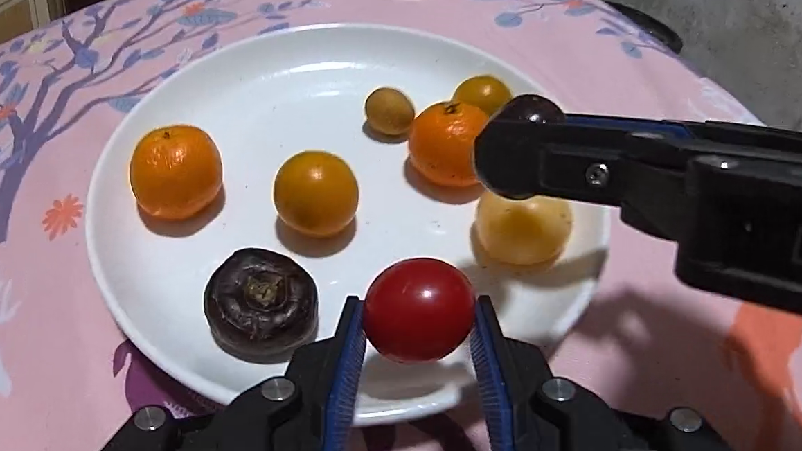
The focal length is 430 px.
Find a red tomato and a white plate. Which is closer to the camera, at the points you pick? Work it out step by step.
Red tomato: pixel (420, 310), depth ≈ 10.7 cm
White plate: pixel (257, 75), depth ≈ 26.1 cm
Depths: 10.7 < 26.1
Answer: red tomato
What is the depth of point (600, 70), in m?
0.337
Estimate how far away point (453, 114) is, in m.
0.201
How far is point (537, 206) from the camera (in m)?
0.174
